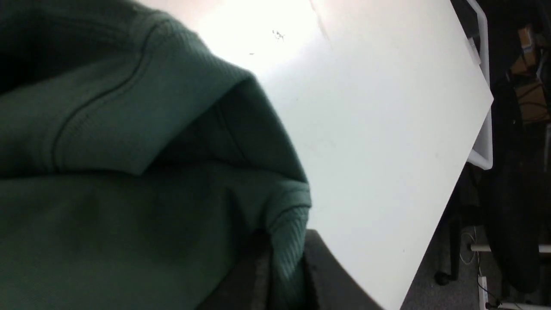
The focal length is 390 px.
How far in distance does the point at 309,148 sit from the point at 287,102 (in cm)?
4.9

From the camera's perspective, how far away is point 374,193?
17.06 inches

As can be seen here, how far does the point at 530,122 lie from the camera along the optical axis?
6.125 ft

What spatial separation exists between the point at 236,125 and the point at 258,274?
0.059 meters

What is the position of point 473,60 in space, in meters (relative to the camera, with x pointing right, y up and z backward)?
(0.348, 0.177, -0.692)

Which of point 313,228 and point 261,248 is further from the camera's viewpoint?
point 313,228

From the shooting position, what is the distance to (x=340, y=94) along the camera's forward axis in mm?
419

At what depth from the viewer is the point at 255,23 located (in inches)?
13.81

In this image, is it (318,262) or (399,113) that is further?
(399,113)

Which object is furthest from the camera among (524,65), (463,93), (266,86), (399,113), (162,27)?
(524,65)

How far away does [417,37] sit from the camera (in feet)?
1.837

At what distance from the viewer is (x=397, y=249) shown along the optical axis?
0.447m

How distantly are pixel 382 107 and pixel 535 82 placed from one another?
1.725m

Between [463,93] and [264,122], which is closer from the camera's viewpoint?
[264,122]

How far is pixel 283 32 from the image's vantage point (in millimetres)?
374

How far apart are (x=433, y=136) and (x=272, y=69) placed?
0.979 ft

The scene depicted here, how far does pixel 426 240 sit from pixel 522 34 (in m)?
1.676

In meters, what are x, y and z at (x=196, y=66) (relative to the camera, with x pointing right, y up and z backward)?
(-0.025, 0.028, -0.119)

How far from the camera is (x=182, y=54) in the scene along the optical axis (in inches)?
4.61

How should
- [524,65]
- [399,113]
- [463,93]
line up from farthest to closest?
1. [524,65]
2. [463,93]
3. [399,113]

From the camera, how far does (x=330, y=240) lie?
37.4cm

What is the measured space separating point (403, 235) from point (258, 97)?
383mm

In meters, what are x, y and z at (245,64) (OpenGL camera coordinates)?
(-0.027, 0.082, -0.337)
